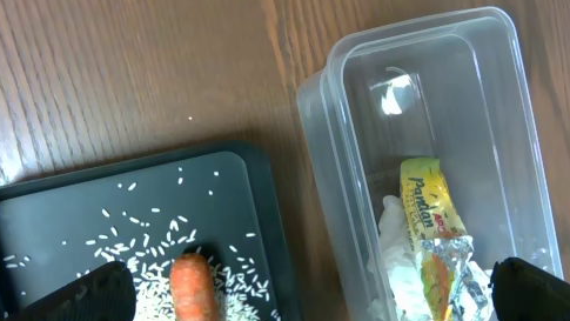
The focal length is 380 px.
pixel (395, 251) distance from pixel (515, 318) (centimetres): 21.8
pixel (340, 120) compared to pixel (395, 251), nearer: pixel (340, 120)
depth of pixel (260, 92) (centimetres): 29.2
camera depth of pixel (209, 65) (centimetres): 28.1
